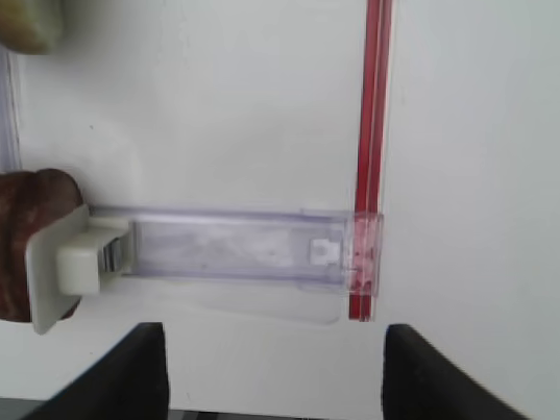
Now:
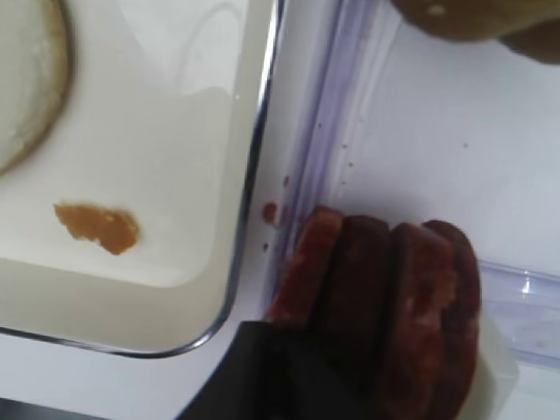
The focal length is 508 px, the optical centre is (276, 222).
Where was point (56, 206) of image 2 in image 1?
out of view
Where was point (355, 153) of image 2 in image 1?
[28, 146]
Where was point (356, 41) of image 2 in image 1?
[3, 76]
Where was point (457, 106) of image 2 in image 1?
[77, 105]
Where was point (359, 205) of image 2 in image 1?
hidden
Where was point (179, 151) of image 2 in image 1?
out of view
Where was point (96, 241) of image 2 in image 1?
out of view
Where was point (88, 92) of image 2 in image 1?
out of view
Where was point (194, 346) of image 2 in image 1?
out of view
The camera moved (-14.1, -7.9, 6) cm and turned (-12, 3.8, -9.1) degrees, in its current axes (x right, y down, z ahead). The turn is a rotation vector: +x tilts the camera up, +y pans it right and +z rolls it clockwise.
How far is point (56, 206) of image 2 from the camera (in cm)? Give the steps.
Same point in image 1: out of view, so can't triangulate
Depth by eye ≈ 16.4 cm
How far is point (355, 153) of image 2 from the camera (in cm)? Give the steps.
Same point in image 1: (28, 146)
Lens distortion: small
Without the rotation = (28, 146) rotated by (12, -3.8, 9.1) degrees = (-7, -19)
Parallax in x = -7 - 355 = -362 px
Pixels from centre = -7 - 276 = -283 px
Depth = (focal length · move right - pixels from centre · move ahead) / parallax = (508 · (-14.1) - (-283) · 6) / (-362) = (-7162.8 - (-1698)) / (-362) = -5464.8 / (-362) = 15.1 cm
